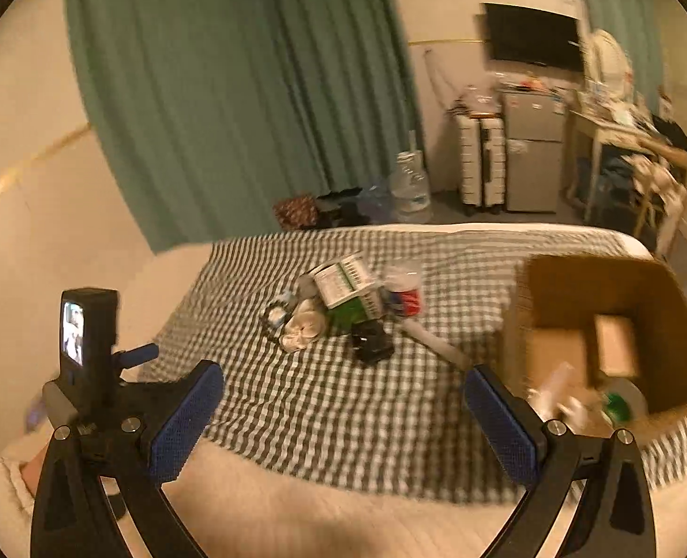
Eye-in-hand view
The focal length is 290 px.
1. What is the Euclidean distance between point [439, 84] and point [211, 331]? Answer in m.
1.98 meters
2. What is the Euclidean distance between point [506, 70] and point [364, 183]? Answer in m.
1.46 meters
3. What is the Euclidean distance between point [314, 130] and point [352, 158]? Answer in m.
0.38 meters
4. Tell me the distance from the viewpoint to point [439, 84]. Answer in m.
1.57 meters
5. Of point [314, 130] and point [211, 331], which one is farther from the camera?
point [314, 130]
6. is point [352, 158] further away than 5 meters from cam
no
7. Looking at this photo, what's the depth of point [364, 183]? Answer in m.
2.28 meters
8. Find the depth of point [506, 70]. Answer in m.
1.31 meters
